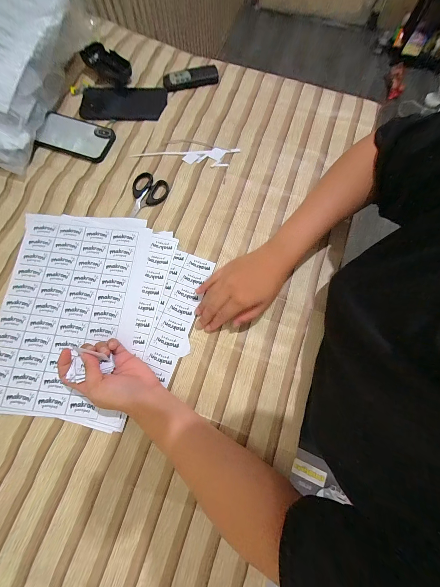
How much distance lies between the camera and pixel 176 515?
0.943ft

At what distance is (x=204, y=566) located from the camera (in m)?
0.273

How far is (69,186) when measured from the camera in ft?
1.354

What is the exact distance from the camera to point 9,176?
0.410m

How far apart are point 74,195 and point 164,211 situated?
0.169 metres

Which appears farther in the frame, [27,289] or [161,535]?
[27,289]

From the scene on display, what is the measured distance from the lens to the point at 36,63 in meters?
0.385

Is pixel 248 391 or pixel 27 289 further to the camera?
pixel 27 289

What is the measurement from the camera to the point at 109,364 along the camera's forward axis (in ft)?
1.002

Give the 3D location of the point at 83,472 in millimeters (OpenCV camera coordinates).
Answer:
(-177, 232, 294)

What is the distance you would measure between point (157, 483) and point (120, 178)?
479 mm

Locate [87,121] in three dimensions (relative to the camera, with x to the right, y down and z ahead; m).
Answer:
(-0.257, -0.334, 0.440)

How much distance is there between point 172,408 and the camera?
0.950ft

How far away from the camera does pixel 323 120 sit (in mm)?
456

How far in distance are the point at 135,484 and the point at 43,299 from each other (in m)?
0.298

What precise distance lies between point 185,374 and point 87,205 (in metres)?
0.332

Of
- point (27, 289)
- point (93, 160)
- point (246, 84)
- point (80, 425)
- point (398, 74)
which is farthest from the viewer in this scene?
point (398, 74)

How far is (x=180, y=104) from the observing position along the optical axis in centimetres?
45.0

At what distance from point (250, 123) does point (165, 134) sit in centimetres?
16.6

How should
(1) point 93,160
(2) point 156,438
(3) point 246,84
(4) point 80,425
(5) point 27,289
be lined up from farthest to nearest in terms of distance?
(3) point 246,84
(1) point 93,160
(5) point 27,289
(4) point 80,425
(2) point 156,438

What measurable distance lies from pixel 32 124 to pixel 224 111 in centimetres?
35.4

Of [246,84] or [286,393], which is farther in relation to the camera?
[246,84]

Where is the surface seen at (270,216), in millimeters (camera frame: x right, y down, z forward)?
(89, -133, 395)
